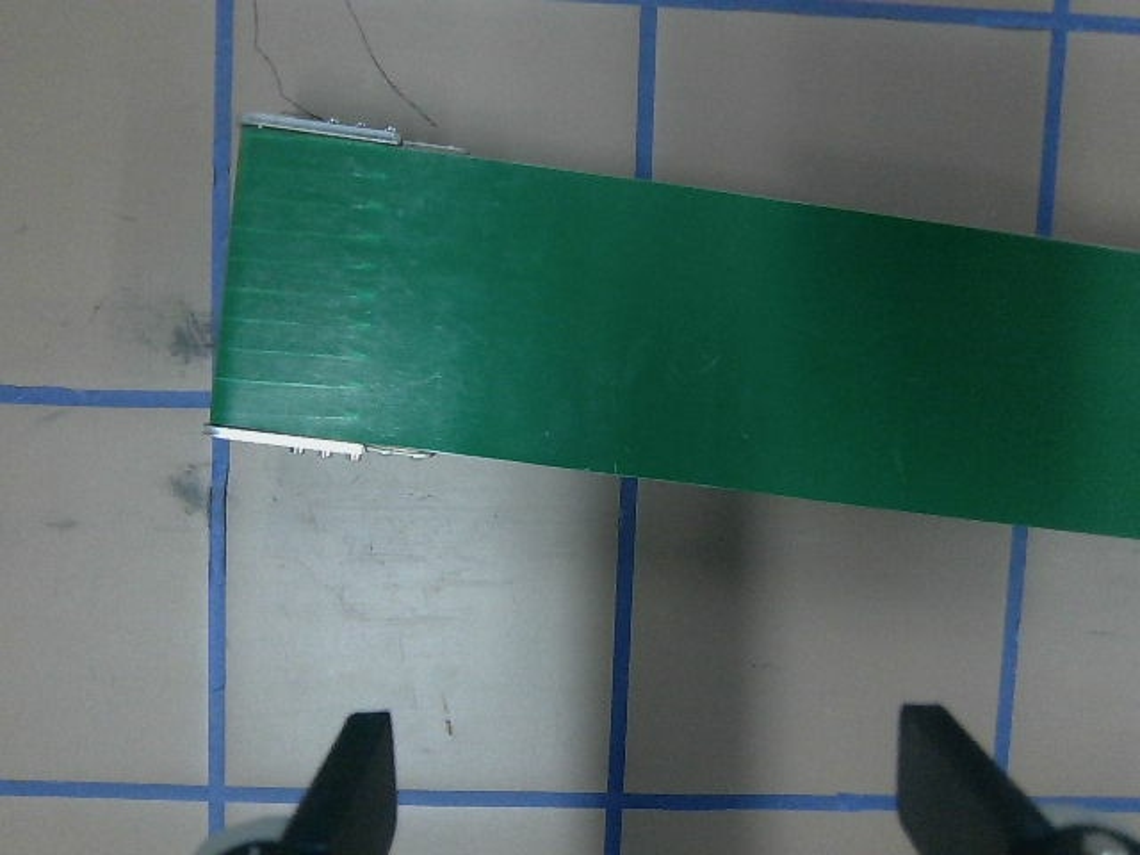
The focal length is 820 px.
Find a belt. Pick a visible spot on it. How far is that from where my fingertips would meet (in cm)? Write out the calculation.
Where the fingertips would meet: pixel (638, 726), depth ≈ 16.0 cm
Belt: pixel (675, 323), depth ≈ 42.3 cm
Forward = object depth - fingertip depth = 42.3 - 16.0 = 26.3 cm
Right of the fingertips ≈ 3.8 cm
Down from the fingertips ≈ -11.1 cm
Straight-line distance = √(forward² + right² + down²) = √(26.3² + 3.8² + (-11.1)²) = 28.8 cm
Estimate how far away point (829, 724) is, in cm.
50.6
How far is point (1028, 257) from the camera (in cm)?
43.0
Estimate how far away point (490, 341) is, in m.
0.418
